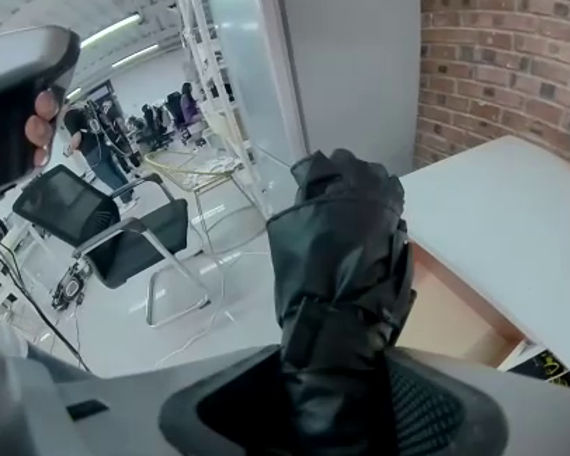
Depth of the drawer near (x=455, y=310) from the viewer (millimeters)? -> 324 mm.
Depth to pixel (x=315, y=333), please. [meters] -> 0.087 m.
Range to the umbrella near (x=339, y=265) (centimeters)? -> 9.3 cm.
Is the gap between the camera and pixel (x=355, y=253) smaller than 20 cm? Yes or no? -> Yes.
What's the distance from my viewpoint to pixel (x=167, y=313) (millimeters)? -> 1175 mm.
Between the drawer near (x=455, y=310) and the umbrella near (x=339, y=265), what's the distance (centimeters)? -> 42.1 cm.
